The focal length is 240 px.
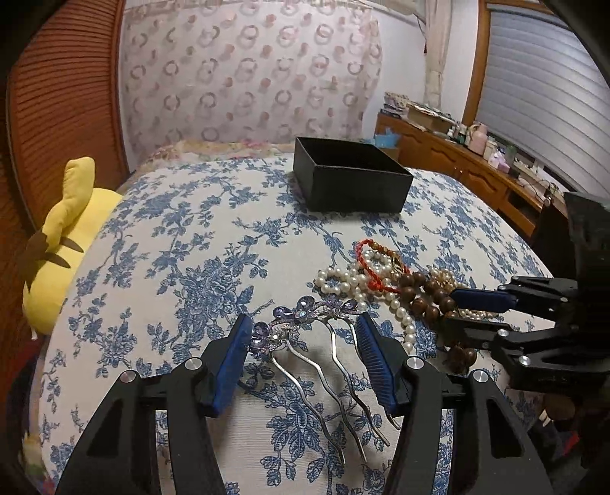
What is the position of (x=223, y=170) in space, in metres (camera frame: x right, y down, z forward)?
(-0.130, -0.143, 0.342)

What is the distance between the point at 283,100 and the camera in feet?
5.63

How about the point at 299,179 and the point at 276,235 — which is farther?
the point at 299,179

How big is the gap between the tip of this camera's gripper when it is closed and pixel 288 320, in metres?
0.01

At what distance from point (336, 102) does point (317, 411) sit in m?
2.31

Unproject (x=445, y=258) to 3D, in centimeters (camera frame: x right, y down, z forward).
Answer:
(16.1, -0.1, 23.5)

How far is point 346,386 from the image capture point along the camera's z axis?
0.13 metres

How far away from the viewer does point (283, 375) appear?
5.16 inches

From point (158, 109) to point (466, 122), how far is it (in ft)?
8.69

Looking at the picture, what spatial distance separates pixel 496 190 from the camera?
100.5 cm

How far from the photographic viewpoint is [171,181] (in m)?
0.30

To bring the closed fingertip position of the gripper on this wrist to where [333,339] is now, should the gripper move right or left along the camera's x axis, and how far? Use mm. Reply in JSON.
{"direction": "right", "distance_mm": 19}

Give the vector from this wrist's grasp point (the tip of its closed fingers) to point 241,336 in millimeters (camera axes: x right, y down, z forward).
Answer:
(-29, 1, -27)

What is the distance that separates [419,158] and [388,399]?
1975 millimetres

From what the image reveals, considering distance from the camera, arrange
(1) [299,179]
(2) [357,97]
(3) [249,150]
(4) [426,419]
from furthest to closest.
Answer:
1. (2) [357,97]
2. (3) [249,150]
3. (1) [299,179]
4. (4) [426,419]

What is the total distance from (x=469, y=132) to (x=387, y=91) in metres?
0.99

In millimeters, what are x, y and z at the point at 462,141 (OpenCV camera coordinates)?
(1286, -966, 1416)

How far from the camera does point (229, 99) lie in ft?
5.19

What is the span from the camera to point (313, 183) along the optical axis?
0.24m

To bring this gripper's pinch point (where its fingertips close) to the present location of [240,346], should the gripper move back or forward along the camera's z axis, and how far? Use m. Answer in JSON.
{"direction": "back", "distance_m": 0.031}

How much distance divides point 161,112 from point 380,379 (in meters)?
2.28

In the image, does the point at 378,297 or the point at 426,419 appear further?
the point at 378,297

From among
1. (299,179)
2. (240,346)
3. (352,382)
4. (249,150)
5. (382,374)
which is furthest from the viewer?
(249,150)

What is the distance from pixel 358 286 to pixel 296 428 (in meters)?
0.12

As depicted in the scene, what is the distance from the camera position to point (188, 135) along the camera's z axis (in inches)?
66.21

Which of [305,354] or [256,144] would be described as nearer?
[305,354]

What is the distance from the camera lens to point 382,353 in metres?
0.09
